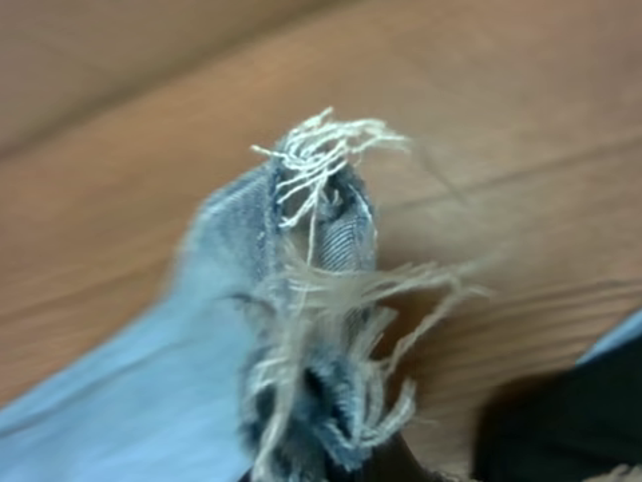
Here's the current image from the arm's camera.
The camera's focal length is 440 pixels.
Operator: Estimate the distance that separates the spot at pixel x=106, y=70 and the spot at pixel x=163, y=340. Report lengths in metres. Round it. Leave out the unit.
Robot: 0.24
Operator: Compute the depth of the spot at pixel x=163, y=340 in camera coordinates. Report lengths in metres. Round it. Leave out the unit.
Robot: 0.38
Operator: Range to the spot at pixel x=249, y=22? Report lengths in metres. Round it. Leave out the unit.
Robot: 0.36
Operator: Which sits closer to the camera, the spot at pixel x=450, y=159 or the spot at pixel x=106, y=70, in this frame?
Robot: spot at pixel x=450, y=159
Operator: What distance is the spot at pixel x=463, y=433 from the camera at? Report lengths in metres. Round it. Leave out the unit.
Robot: 0.30
Operator: What's the camera depth reading for the spot at pixel x=162, y=405? Report lengths in metres. Round it. Leave out the unit.
Robot: 0.38
